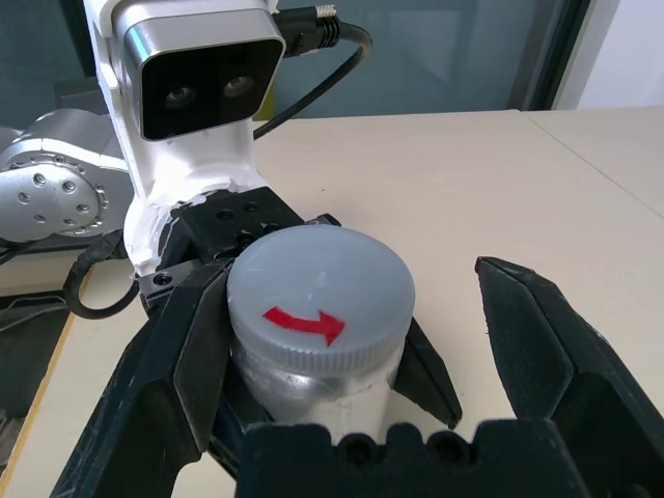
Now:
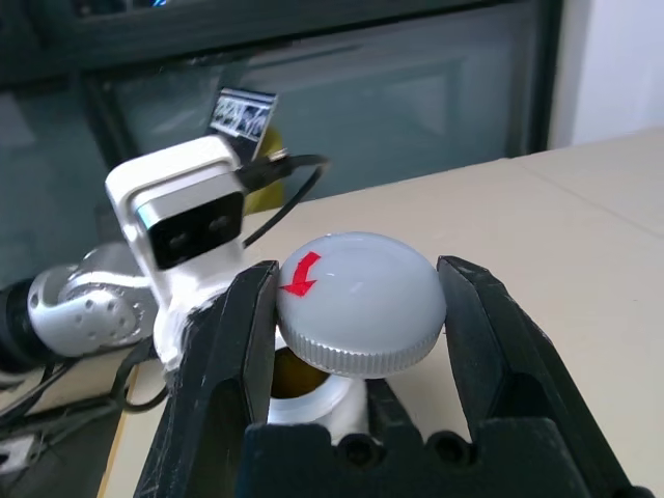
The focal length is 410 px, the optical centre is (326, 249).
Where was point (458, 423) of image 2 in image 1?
hidden
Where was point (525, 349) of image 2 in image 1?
on the gripper
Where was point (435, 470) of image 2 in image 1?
on the gripper
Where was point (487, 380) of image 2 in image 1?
on the gripper
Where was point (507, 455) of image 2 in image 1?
on the gripper
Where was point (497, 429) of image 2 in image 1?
on the gripper
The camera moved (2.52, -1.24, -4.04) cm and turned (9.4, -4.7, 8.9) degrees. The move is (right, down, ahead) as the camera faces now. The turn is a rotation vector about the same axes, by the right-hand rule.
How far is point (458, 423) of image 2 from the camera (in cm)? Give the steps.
In image 1: hidden, so can't triangulate
Depth ≈ 30.1 cm
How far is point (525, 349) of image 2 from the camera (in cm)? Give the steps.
In image 1: it moves with the camera, so can't triangulate
Depth ≈ 8.2 cm
